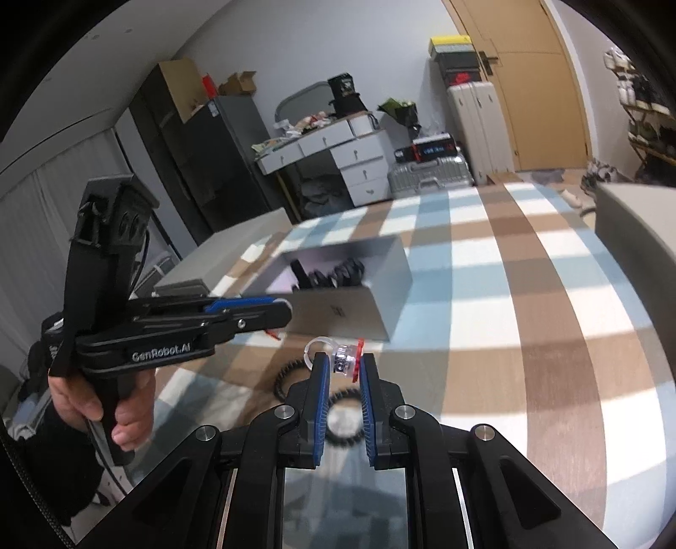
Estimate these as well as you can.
The range from the camera to the surface at (267, 137) is 198.5 cm.
The range from the camera to the surface at (538, 177) is 138.8 cm.
The range from the camera to the surface at (320, 208) is 198.3 cm.
